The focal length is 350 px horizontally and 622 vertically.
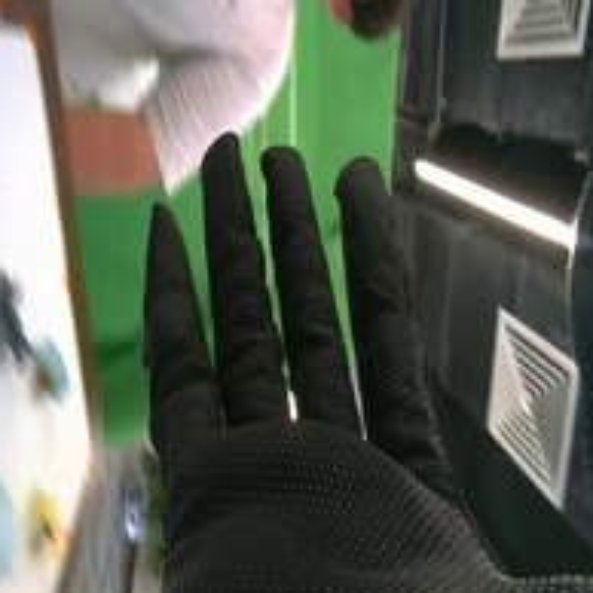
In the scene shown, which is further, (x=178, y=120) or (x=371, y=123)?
(x=371, y=123)

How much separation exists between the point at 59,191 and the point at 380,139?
1.028 m

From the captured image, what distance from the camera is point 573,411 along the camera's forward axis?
40.92 inches

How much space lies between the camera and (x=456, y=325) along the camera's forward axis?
1.471 m

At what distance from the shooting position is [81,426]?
0.429m

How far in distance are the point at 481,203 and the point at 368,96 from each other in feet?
1.642

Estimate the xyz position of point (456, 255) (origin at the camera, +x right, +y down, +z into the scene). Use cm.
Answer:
(66.3, -9.6, 144.8)

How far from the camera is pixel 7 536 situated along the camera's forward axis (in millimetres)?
210

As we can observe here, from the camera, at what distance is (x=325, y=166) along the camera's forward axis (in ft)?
3.903

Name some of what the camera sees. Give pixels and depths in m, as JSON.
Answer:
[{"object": "small yellow flower", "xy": [47, 524], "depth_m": 0.321}]

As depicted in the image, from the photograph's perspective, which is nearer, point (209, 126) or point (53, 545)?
point (53, 545)

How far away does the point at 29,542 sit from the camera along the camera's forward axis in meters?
0.299

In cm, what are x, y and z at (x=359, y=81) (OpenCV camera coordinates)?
(21.1, -41.1, 117.4)

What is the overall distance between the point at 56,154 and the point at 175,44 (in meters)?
0.235

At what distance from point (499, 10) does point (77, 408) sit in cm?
136.7

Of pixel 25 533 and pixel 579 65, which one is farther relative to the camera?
pixel 579 65

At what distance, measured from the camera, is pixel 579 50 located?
0.974 meters

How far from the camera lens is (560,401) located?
3.509 ft
